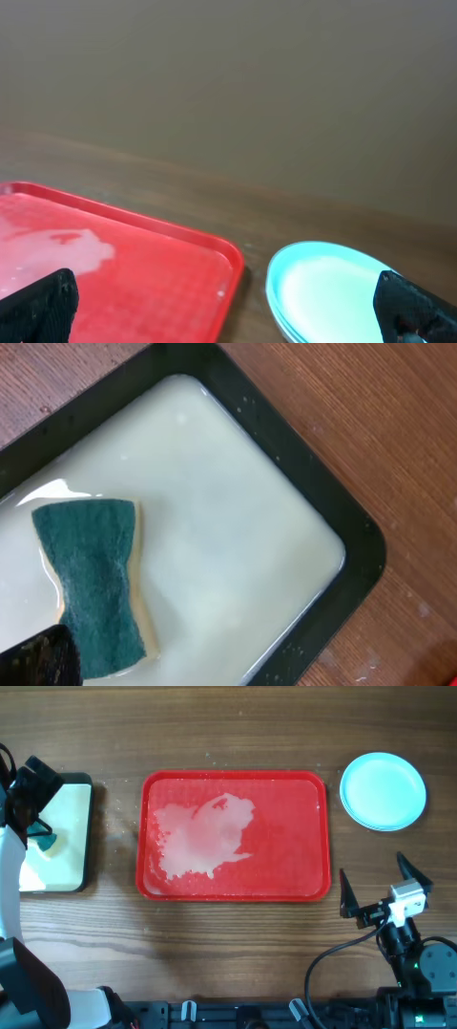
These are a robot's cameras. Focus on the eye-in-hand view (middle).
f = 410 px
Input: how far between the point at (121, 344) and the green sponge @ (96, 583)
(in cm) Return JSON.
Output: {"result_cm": 15.2}
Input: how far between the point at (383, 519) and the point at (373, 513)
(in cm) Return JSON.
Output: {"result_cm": 0.9}
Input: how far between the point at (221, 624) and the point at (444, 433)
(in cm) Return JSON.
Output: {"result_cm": 23.1}
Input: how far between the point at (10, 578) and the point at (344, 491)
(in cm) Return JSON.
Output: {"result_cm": 19.1}
